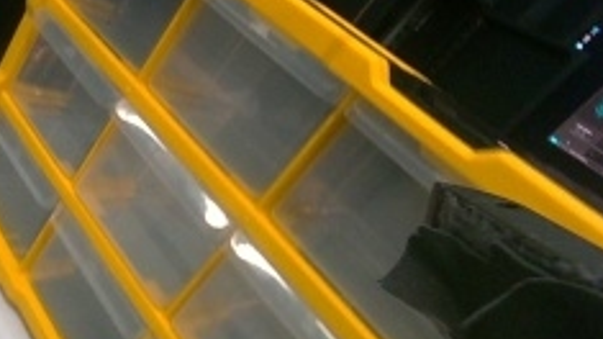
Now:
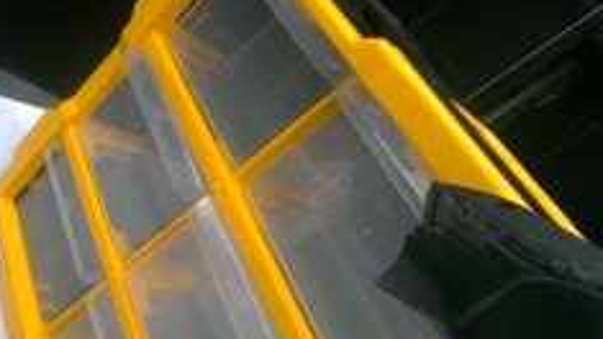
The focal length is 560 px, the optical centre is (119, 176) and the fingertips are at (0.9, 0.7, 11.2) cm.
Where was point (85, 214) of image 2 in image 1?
[32, 154]
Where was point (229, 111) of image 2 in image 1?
[126, 37]
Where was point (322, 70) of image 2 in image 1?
out of view
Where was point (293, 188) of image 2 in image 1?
[193, 83]
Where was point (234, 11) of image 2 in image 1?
out of view
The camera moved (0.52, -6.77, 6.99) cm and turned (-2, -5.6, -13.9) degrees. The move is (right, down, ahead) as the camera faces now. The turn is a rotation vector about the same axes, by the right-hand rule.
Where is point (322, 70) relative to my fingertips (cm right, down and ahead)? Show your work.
In image 1: out of view, so can't triangulate
Depth ≈ 25.9 cm
Right of the camera = (x − centre x) × depth ÷ focal length = (322 − 119) × 25.9 ÷ 560 = 9.4 cm
Down from the camera = (y − centre y) × depth ÷ focal length = (70 − 176) × 25.9 ÷ 560 = -4.9 cm
From the fingertips = (right, down, depth) − fingertips = (9.4, -4.9, 25.9) − (0.9, 0.7, 11.2) = (8.5, -5.6, 14.7) cm
Would the fingertips close on that exact spot? no
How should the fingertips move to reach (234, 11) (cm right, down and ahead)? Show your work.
In image 1: out of view, so can't triangulate
Depth ≈ 32.3 cm
Right of the camera = (x − centre x) × depth ÷ focal length = (234 − 119) × 32.3 ÷ 560 = 6.6 cm
Down from the camera = (y − centre y) × depth ÷ focal length = (11 − 176) × 32.3 ÷ 560 = -9.5 cm
From the fingertips = (right, down, depth) − fingertips = (6.6, -9.5, 32.3) − (0.9, 0.7, 11.2) = (5.7, -10.2, 21.1) cm
Would the fingertips close on that exact spot? no
